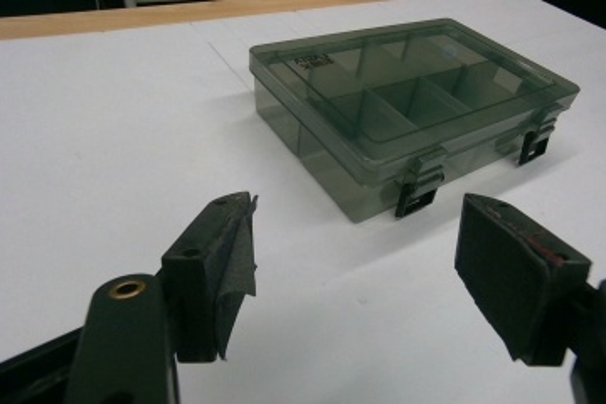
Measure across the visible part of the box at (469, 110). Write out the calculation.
Actual size ≈ 21.3 cm
Endpoints: (279, 137), (576, 95)
Apparent size = √((576 − 279)² + (137 − 95)²) = 300 px
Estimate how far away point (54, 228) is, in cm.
18.0
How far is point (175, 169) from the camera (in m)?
0.220
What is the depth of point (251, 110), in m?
0.273
